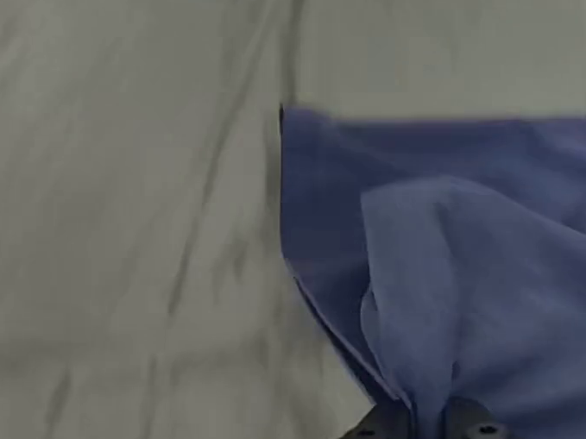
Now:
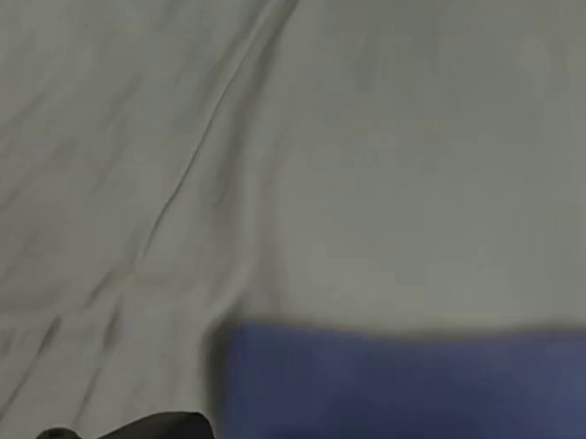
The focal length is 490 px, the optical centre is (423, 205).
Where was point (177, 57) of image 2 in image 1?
[222, 2]
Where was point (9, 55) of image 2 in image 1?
[76, 24]
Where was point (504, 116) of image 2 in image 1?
[520, 17]
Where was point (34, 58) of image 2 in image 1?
[98, 23]
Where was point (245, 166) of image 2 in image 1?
[292, 81]
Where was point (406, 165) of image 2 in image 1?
[431, 65]
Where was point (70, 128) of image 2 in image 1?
[140, 73]
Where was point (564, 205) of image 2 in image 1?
[580, 90]
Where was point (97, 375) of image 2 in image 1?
[187, 255]
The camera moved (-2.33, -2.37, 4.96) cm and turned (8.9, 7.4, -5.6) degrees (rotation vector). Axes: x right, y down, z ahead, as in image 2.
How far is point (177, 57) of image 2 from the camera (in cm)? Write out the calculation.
Same point in image 1: (222, 2)
Lens distortion: too large to triangulate
Depth ~ 30.0 cm
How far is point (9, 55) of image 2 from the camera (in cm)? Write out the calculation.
Same point in image 1: (76, 24)
Lens distortion: too large to triangulate
Depth ~ 24.2 cm
